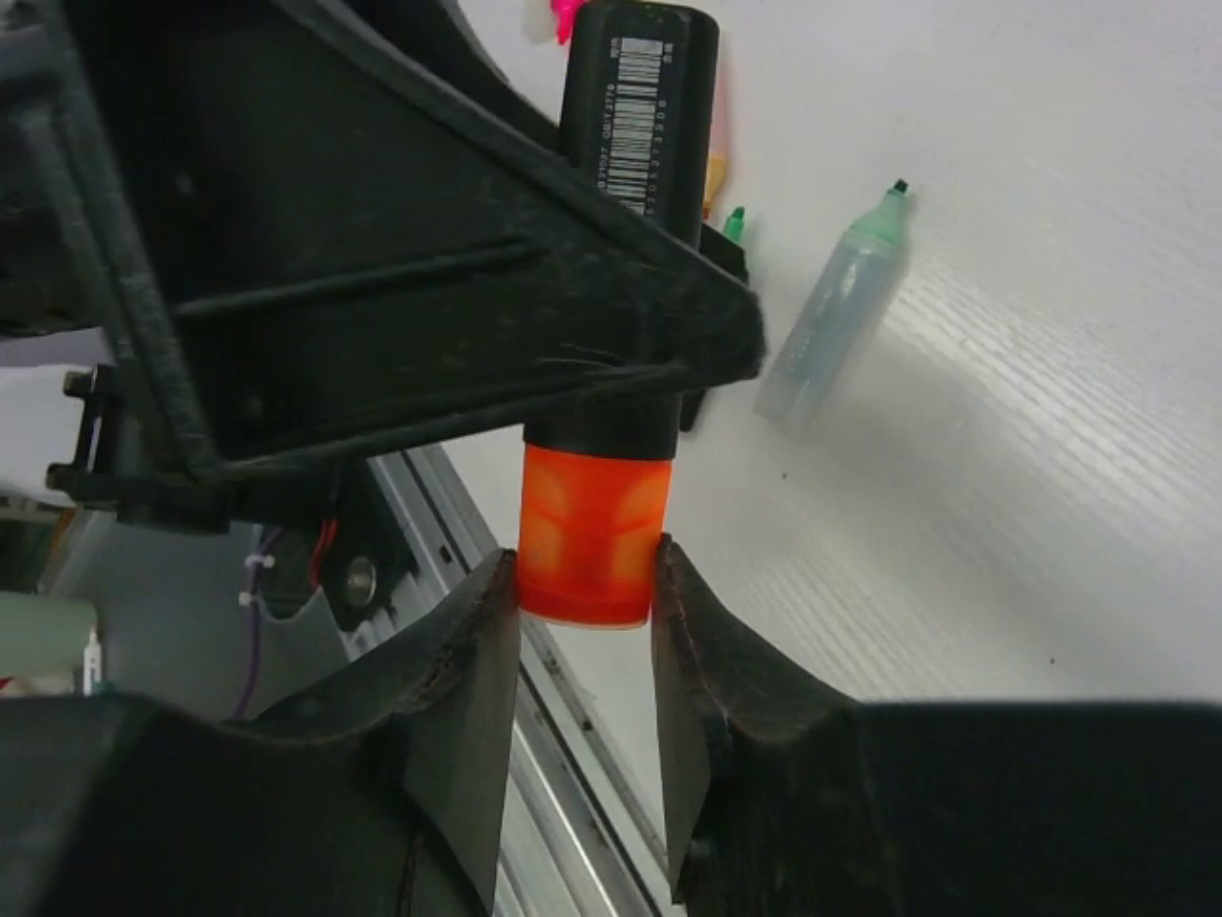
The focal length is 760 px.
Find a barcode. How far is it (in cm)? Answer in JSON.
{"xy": [634, 119], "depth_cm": 12.0}
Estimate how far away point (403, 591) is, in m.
0.428
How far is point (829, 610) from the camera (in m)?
0.274
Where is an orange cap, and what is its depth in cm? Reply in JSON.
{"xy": [592, 511], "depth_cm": 13.0}
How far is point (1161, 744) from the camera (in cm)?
3.3
